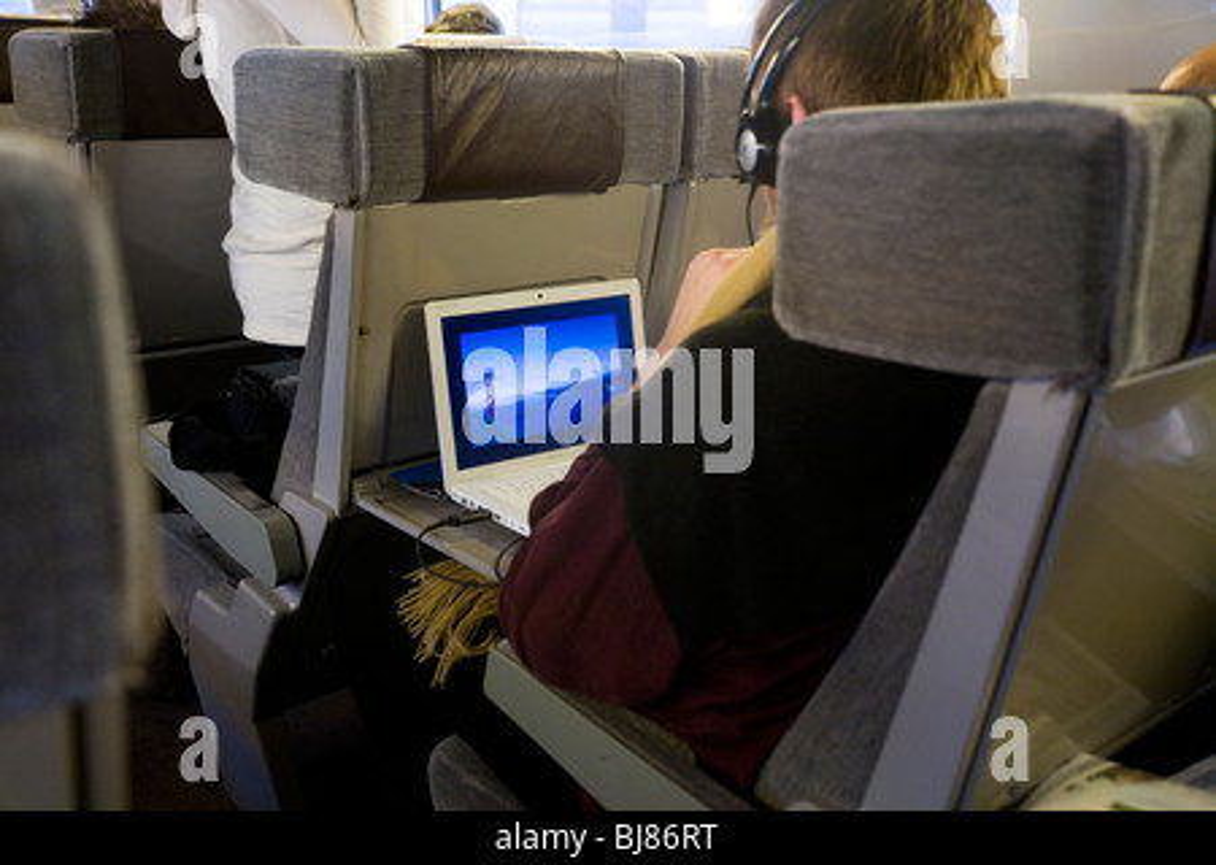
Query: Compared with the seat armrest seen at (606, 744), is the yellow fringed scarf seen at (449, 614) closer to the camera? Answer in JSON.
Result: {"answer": false}
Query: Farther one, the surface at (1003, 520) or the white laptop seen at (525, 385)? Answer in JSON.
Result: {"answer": "white laptop seen at (525, 385)"}
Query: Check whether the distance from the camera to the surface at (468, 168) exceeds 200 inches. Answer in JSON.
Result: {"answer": false}
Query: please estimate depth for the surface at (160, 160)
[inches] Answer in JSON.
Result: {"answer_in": 128.6}
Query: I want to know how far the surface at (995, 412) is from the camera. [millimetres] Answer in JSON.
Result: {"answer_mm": 1521}
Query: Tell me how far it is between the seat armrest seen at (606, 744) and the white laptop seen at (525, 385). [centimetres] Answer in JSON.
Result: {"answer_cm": 61.4}
